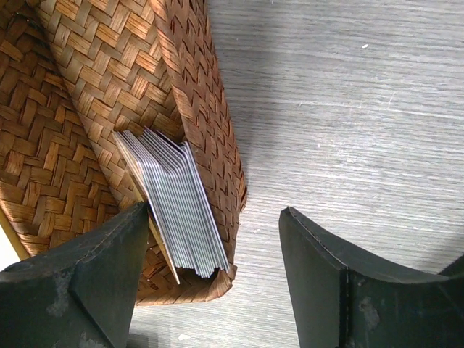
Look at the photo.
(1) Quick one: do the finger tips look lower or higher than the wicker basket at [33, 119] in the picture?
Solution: Lower.
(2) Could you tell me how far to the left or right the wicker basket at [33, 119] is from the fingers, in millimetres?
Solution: left by 92
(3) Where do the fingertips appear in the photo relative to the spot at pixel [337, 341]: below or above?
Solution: Above.
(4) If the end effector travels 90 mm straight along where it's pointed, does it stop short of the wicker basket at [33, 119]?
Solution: No.
